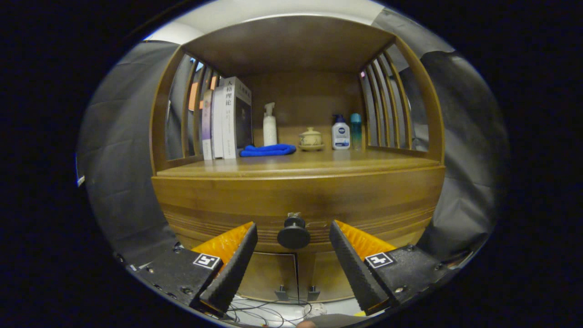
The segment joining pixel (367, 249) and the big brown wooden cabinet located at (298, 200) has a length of 10.8 centimeters.
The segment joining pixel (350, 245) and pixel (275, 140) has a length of 43.1 centimeters.
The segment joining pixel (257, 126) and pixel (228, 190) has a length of 39.4 centimeters.
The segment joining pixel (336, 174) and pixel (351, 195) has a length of 3.7 centimeters.
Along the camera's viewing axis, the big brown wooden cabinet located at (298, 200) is 17.5 centimeters out.
